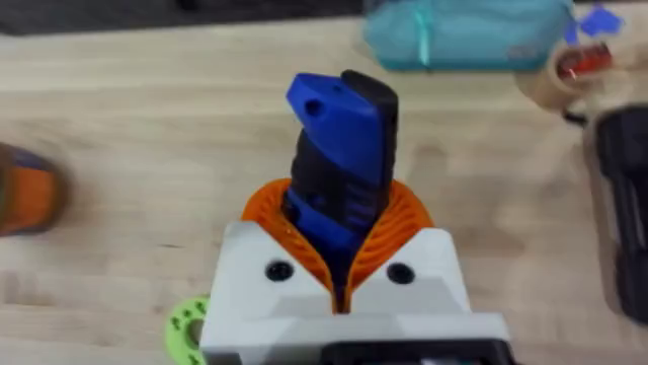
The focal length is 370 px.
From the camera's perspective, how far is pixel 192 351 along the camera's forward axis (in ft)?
1.522

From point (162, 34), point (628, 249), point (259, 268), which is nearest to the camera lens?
point (259, 268)

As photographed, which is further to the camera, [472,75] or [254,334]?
[472,75]

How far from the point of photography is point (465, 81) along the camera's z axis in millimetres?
503

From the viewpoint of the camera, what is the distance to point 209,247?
0.505m

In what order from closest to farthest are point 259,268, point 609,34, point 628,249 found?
1. point 259,268
2. point 628,249
3. point 609,34

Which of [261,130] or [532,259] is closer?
[532,259]

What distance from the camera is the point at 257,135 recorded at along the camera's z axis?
1.724 feet

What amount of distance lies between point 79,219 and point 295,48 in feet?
1.314

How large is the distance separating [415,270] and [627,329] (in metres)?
0.445

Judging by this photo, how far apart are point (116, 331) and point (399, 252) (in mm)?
504

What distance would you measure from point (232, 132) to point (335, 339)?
459mm

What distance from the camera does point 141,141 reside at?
21.52 inches

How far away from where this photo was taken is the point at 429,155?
491 mm

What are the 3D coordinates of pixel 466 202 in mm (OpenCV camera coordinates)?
(177, 32, 474)

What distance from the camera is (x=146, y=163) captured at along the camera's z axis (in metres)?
0.539

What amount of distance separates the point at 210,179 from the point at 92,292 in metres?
0.225

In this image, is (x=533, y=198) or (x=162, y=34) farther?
(x=162, y=34)

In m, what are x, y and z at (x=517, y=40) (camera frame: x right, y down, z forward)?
(0.228, -0.164, 0.443)

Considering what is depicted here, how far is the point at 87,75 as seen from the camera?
580 mm

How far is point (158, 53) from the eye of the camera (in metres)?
0.568

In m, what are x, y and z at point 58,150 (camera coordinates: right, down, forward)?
(-0.410, -0.040, 0.562)

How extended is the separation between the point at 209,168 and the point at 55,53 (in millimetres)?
336
